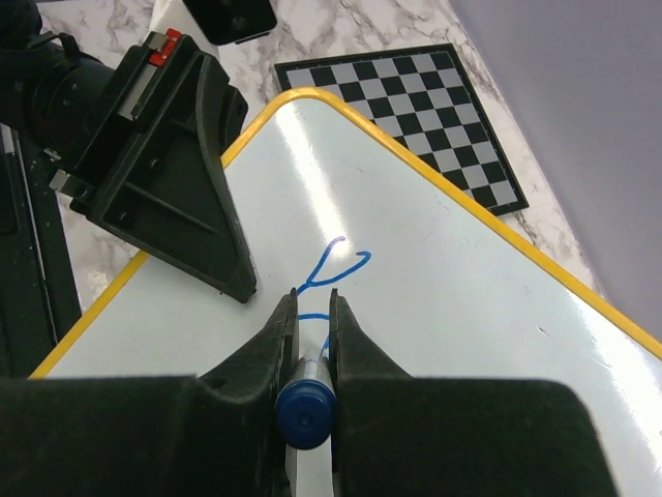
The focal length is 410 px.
What's the spatial distance between the spot at pixel (491, 256) and the spot at pixel (533, 171) (centimeters)? Return JSON.

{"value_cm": 55.2}

How far away from the viewer does the spot at pixel (533, 171) sit (centimeters)? Return JSON.

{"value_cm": 67.5}

Where along the depth axis is the spot at pixel (91, 99), counting from the camera (centimeters)? Return JSON.

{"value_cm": 20.3}

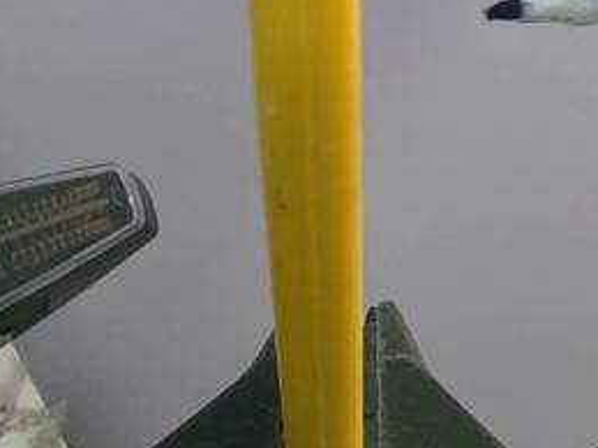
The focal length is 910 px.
What's the spatial distance between the spot at pixel (555, 72) and the spot at pixel (236, 112) (centimeters)? Return JSON.

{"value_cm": 25.7}

How far away from the viewer does the spot at pixel (331, 227) sit (centimeters)? Return JSON.

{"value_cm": 7.1}

Where along the depth axis is the spot at pixel (532, 225), counting from the camera (centimeters)? Return JSON.

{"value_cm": 72.9}

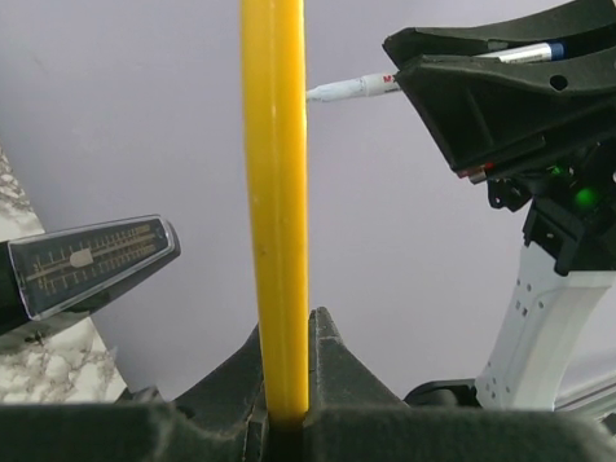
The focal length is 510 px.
What's the spatial distance between the spot at pixel (520, 105) and the spot at pixel (532, 439) (centimeters)? Return JSON.

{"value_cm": 23.8}

How far away from the viewer does the spot at pixel (344, 363) sit (centimeters)? Return JSON.

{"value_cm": 9.7}

Where along the depth axis is the spot at pixel (277, 108), counting from the camera (centimeters)? Return JSON.

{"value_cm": 6.2}

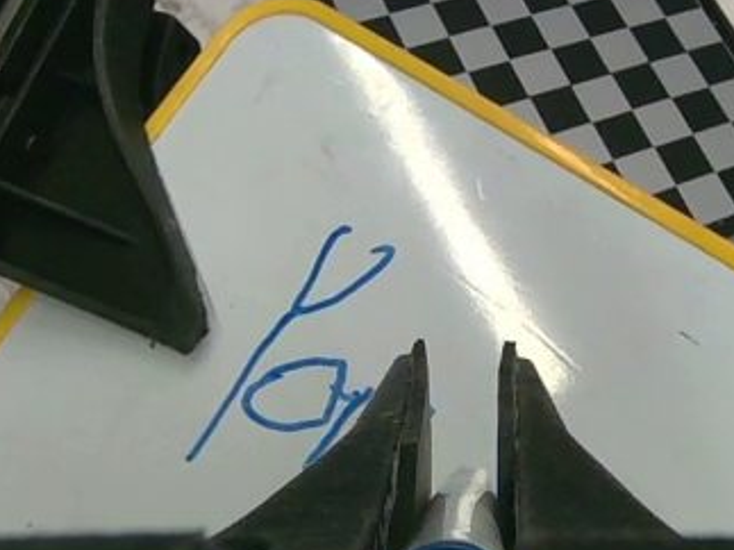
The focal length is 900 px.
What's the spatial distance between the spot at pixel (701, 317) and the spot at pixel (28, 180) (centimeters)? Return JSON.

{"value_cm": 20.0}

How far away from the viewer does the spot at pixel (28, 180) sit (centimeters)? Return JSON.

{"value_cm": 28.4}

Where along the depth axis is the spot at pixel (217, 276), counting from the camera (centimeters)? Return JSON.

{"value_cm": 27.2}

